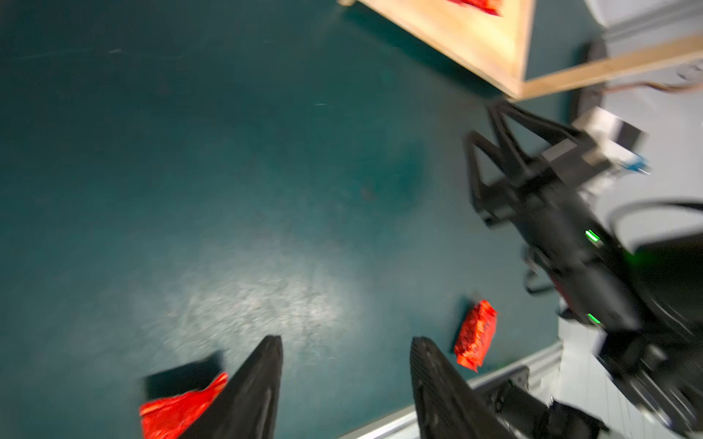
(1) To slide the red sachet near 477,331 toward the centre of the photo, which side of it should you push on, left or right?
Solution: Right.
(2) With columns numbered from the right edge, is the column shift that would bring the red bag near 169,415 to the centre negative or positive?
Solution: Negative.
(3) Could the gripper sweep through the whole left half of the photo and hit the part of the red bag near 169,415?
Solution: Yes.
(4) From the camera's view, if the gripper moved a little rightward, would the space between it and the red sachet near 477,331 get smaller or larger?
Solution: Smaller.
